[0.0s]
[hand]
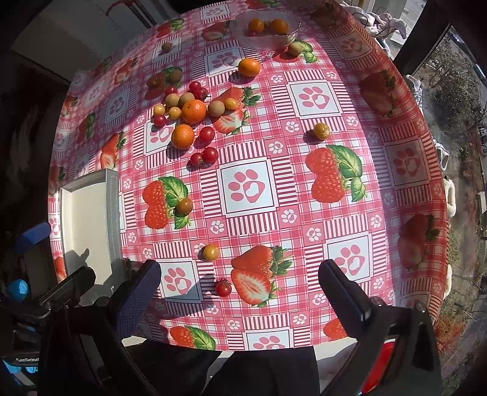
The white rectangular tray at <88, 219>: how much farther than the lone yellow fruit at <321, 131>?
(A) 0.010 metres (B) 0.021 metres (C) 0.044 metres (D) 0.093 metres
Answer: D
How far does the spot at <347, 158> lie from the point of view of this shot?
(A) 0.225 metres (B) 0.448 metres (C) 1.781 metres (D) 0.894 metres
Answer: A
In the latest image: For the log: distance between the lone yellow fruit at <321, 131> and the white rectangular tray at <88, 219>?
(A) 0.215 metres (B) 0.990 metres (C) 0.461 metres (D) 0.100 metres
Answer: C
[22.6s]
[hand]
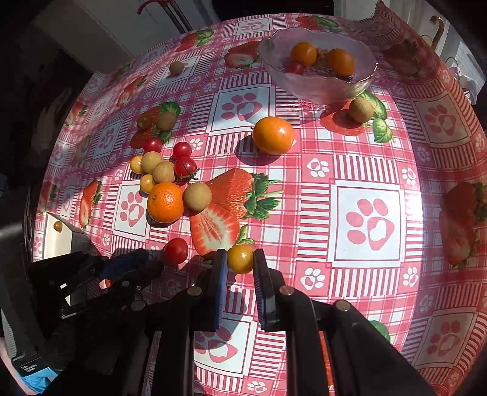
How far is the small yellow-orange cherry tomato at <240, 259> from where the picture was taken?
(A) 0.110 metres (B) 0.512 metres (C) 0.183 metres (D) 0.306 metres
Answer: A
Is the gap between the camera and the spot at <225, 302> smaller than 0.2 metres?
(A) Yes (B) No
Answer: A
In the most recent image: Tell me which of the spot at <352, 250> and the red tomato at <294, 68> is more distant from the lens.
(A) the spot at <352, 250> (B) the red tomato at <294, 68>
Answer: B
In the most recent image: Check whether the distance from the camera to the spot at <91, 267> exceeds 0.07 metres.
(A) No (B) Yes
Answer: B
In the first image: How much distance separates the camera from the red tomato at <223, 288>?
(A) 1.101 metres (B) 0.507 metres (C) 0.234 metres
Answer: C
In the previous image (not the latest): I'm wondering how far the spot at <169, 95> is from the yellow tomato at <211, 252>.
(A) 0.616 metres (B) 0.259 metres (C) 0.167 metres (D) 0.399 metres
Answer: B
